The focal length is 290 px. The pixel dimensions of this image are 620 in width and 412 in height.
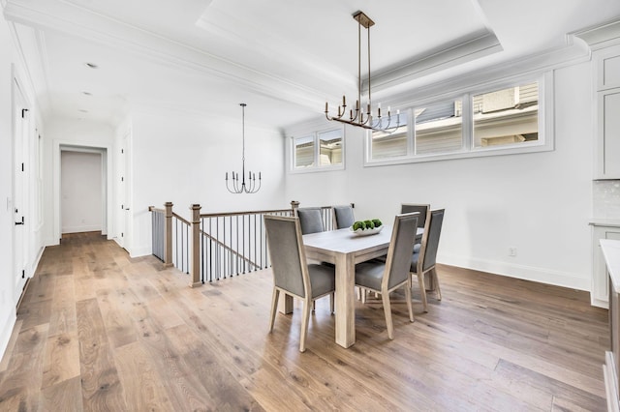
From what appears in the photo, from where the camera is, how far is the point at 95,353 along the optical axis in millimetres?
2045

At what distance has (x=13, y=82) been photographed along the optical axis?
2.56 metres

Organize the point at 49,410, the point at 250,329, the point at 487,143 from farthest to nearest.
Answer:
the point at 487,143 → the point at 250,329 → the point at 49,410

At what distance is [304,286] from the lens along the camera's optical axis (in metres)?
2.16

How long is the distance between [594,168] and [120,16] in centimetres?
481

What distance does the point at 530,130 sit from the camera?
11.7ft

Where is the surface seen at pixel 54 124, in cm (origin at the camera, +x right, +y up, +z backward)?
(-515, 165, -576)

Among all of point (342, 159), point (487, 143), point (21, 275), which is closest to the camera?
point (21, 275)

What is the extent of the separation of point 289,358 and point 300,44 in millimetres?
3372

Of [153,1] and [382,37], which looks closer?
[153,1]

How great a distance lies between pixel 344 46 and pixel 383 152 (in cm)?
206

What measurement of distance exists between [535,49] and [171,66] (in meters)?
4.15

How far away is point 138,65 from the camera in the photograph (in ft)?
11.3

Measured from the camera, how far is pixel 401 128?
4.80 metres

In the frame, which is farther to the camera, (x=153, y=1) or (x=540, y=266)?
(x=540, y=266)

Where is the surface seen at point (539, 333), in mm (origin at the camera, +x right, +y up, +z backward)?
(1847, -1027, -2301)

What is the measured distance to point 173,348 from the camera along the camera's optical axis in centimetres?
212

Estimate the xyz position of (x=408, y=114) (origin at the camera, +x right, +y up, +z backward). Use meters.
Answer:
(1.62, 1.51, -4.70)

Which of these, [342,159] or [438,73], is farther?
[342,159]

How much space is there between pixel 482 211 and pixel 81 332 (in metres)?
4.62

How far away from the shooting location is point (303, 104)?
4.64 metres

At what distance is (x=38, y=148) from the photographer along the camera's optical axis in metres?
5.01

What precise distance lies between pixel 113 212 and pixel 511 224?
25.2ft
